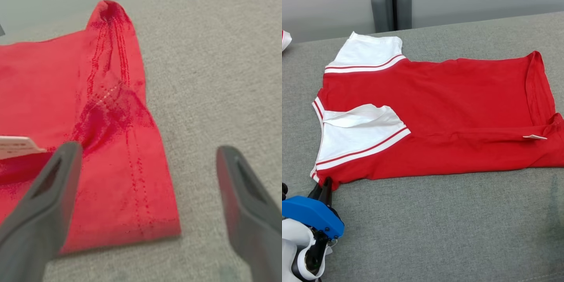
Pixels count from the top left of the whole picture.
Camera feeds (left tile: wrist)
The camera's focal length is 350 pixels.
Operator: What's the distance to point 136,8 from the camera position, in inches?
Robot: 14.0 in, roughly.
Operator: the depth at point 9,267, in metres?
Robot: It's roughly 0.068 m from the lens.
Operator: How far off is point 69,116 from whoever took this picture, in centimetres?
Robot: It's about 22.4 cm away.
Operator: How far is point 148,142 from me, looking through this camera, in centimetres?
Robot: It's roughly 17.0 cm from the lens.
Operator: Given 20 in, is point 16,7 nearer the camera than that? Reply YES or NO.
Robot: NO.
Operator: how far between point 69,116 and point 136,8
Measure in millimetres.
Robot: They're about 183 mm apart.
